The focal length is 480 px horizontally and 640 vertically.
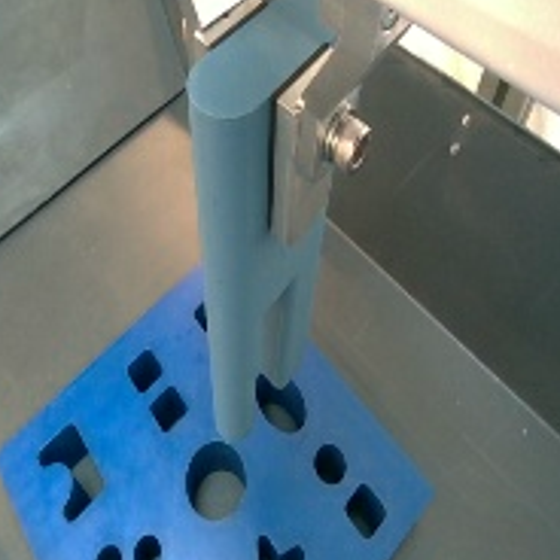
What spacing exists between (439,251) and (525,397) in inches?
4.62

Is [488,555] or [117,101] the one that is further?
[117,101]

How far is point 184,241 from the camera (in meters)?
0.49

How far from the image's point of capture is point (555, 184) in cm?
35.2

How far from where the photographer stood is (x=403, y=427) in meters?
0.41

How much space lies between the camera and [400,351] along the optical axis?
0.44 m

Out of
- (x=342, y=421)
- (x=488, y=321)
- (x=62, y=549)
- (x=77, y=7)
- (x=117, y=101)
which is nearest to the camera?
(x=62, y=549)

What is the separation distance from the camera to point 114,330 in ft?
1.45

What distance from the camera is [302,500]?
0.33 meters

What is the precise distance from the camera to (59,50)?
0.49 m

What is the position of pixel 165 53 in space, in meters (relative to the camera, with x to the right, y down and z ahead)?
(-0.139, -0.207, 0.568)

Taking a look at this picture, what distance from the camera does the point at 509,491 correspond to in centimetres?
39.2

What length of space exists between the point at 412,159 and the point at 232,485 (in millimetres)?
256

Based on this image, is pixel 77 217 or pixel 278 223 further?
pixel 77 217

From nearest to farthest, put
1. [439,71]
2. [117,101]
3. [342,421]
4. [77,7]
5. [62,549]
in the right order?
[62,549] < [342,421] < [439,71] < [77,7] < [117,101]

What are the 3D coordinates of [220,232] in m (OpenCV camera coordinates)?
(-0.017, -0.010, 0.133)

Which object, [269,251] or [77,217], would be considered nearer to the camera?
[269,251]

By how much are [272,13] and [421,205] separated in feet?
1.08

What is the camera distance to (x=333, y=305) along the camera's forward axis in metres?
0.46

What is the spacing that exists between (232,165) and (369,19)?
40 mm

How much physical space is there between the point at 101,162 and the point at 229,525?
357 millimetres

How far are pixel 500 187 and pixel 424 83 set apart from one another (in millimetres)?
85

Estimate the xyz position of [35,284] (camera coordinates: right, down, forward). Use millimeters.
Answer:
(-248, 3, 460)
